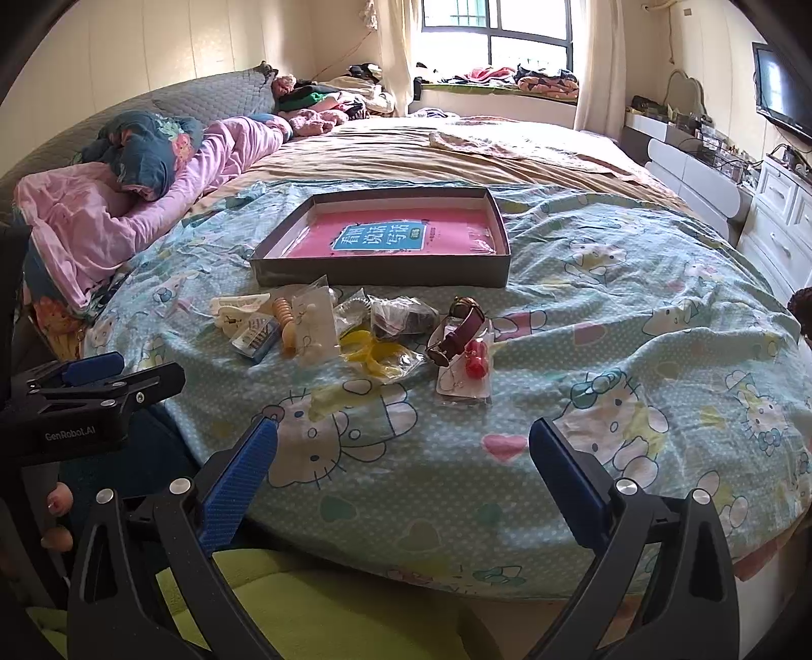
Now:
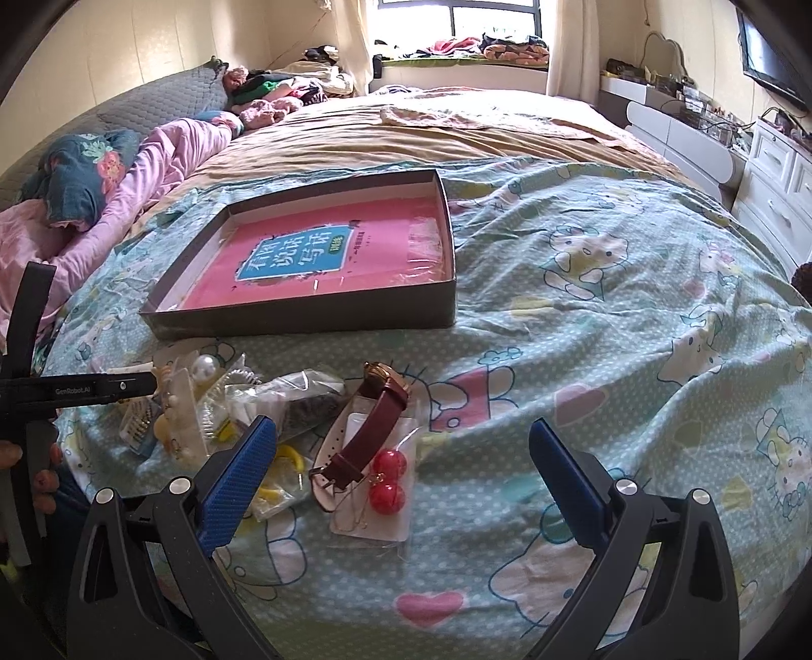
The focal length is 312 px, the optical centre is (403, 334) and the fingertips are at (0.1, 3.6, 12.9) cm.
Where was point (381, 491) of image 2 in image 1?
[474, 361]
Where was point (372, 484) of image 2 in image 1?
[467, 358]
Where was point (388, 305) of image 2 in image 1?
[463, 270]
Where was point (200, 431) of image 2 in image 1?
[335, 329]
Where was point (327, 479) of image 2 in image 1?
[441, 349]
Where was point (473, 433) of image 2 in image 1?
[525, 339]
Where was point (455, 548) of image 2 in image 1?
[519, 404]
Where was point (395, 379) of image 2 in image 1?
[477, 305]
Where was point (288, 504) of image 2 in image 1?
[402, 379]
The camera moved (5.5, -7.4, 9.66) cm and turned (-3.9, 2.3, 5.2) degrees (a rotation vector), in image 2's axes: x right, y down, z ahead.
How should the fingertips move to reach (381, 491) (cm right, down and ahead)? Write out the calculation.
In image 1: (474, 361)
Lens distortion: too large to triangulate
Depth ≈ 13.2 cm
Right of the camera ≈ -1.0 cm
Down from the camera ≈ 7.3 cm
Offset = (right, down, depth) − fingertips = (-1.0, 7.3, 13.2) − (0.1, 3.6, 12.9) = (-1.1, 3.7, 0.3) cm
Would closing now pinch that exact spot? no
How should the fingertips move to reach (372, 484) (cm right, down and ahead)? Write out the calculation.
In image 1: (467, 358)
Lens distortion: too large to triangulate
Depth ≈ 13.7 cm
Right of the camera ≈ -1.5 cm
Down from the camera ≈ 7.2 cm
Offset = (right, down, depth) − fingertips = (-1.5, 7.2, 13.7) − (0.1, 3.6, 12.9) = (-1.6, 3.6, 0.8) cm
Would closing now pinch that exact spot? no
